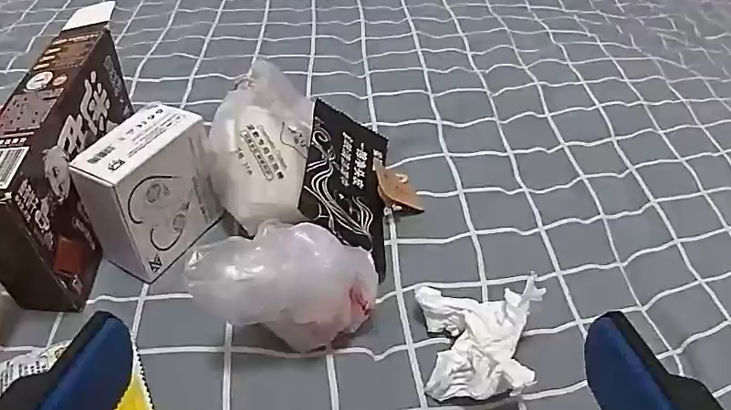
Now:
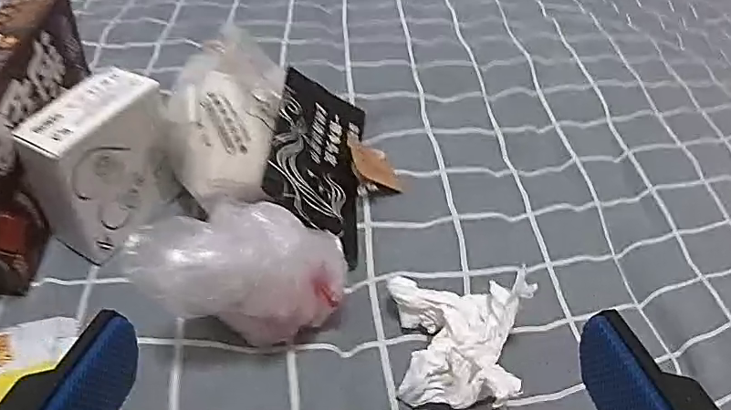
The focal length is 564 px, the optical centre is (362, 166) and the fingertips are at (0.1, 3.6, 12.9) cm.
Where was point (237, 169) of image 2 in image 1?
[276, 194]
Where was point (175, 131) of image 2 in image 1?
[217, 160]
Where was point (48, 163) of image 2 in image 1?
[104, 191]
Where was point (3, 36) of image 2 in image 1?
[54, 75]
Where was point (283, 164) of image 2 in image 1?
[316, 188]
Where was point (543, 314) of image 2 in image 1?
[554, 317]
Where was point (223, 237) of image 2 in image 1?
[270, 254]
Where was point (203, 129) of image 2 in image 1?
[244, 158]
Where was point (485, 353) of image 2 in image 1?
[502, 350]
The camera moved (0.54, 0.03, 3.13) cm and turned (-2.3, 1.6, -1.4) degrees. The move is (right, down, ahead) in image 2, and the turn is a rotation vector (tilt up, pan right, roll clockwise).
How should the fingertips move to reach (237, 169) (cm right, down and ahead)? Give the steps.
Same point in image 1: (276, 194)
Lens distortion: small
Corrected for the turn = (276, 194) rotated by (2.3, -1.6, 1.4) degrees = (260, 169)
Shift in x = 260 - 237 = 23 px
Pixels from centre = 260 - 362 = -102 px
Depth = (focal length × move right - pixels from centre × move ahead) / shift = (564 × 0.54 - (-102) × 3.13) / 23 = (304.56 - (-319.26)) / 23 = 623.82 / 23 = 27.1 cm
Right of the camera = (x - centre x) × depth / focal length = (237 - 362) × 27.1 / 564 = -6.0 cm
Down from the camera = (y - centre y) × depth / focal length = (169 - 166) × 27.1 / 564 = 0.1 cm
Offset = (right, down, depth) - fingertips = (-6.0, 0.1, 27.1) - (0.1, 3.6, 12.9) = (-6.1, -3.5, 14.2) cm
Is that point where the fingertips would close? no
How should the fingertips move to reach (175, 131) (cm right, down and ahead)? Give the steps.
Same point in image 1: (217, 160)
Lens distortion: too large to triangulate
Depth ≈ 27.2 cm
Right of the camera ≈ -9.4 cm
Down from the camera ≈ -1.7 cm
Offset = (right, down, depth) - fingertips = (-9.4, -1.7, 27.2) - (0.1, 3.6, 12.9) = (-9.5, -5.3, 14.3) cm
Is that point where the fingertips would close? no
